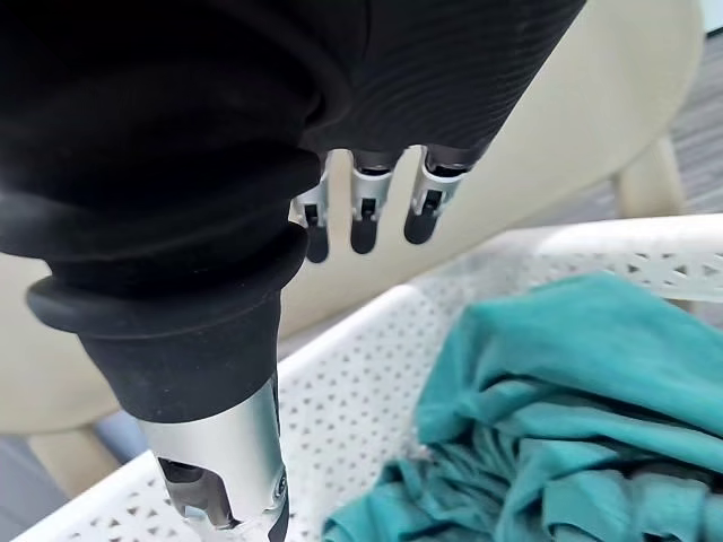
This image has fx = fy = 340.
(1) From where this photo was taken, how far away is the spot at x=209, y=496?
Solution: Roughly 0.074 m from the viewpoint.
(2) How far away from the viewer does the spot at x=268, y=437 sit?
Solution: 0.079 m.
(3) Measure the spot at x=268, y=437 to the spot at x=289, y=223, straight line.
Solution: I'd say 0.050 m.
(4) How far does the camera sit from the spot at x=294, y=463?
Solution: About 0.225 m.
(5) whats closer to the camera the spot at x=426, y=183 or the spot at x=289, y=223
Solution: It's the spot at x=289, y=223.
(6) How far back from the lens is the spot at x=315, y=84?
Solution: The spot at x=315, y=84 sits about 0.051 m away.
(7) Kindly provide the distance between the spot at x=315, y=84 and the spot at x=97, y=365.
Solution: Approximately 0.059 m.
